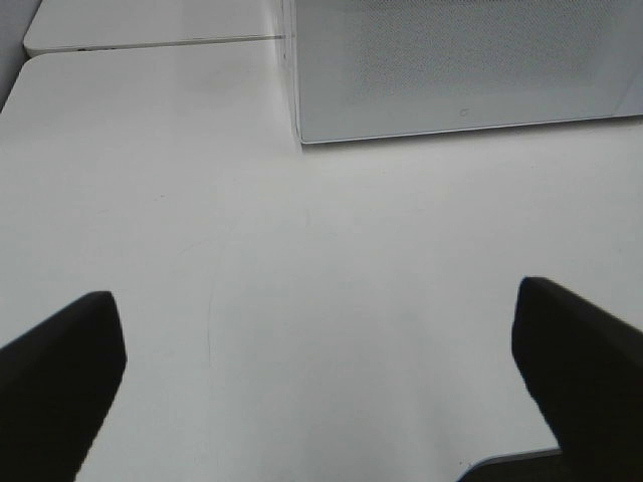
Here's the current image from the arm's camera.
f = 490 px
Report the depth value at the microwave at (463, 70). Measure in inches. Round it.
19 in.
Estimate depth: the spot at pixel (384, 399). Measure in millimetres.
367 mm.
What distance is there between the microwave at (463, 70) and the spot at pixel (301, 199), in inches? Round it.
8 in.
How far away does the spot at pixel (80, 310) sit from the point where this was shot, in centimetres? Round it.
11 cm.
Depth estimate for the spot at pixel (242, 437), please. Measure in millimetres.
352 mm.
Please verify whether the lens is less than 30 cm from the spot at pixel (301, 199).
No.
